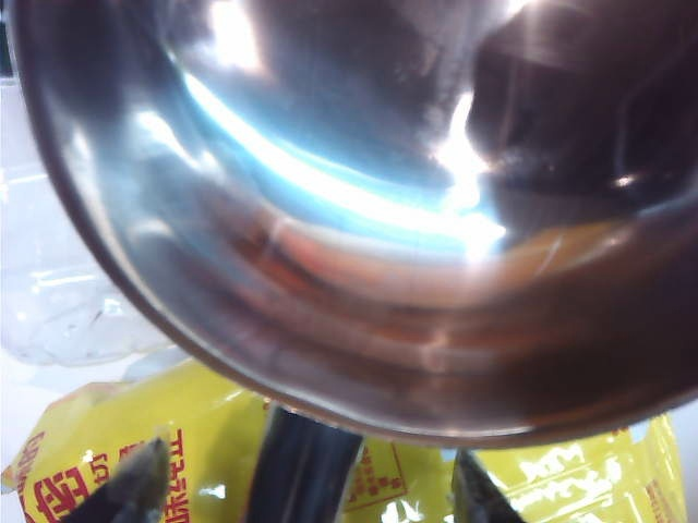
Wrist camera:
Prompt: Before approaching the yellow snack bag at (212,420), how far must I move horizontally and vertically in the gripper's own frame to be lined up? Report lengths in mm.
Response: 29mm to the left, then 22mm down

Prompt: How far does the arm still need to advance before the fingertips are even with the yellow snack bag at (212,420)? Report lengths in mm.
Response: 26mm

